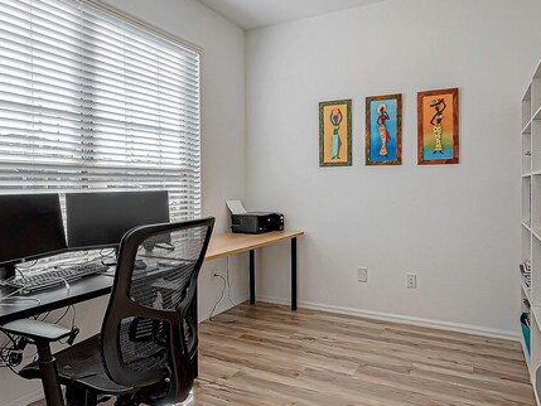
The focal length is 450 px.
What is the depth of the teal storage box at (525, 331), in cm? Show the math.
Edge pixels: (524, 312), (527, 355)
Actual span ≈ 27.8 cm
Span in the image = √((527 − 524)² + (355 − 312)²) = 43 px
Depth = focal length × actual span / span in the image = 450 × 27.8 / 43 = 290.9 cm
